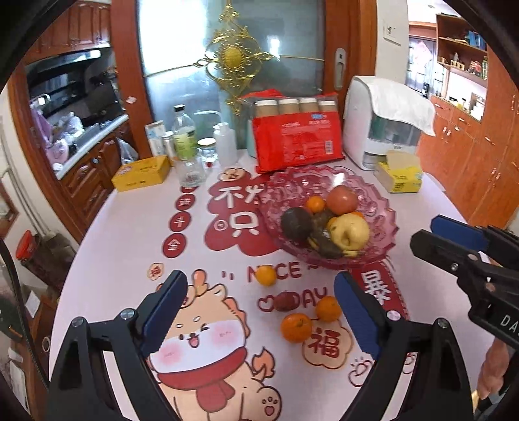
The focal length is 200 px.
**Question:** Is the yellow box @ (150, 171) closer to the right or left edge of the photo?
**Answer:** Left

**Question:** For a person standing where the camera is and facing the same way, which hand, right or left, is nearer to the yellow box @ (150, 171)?
**Answer:** Left

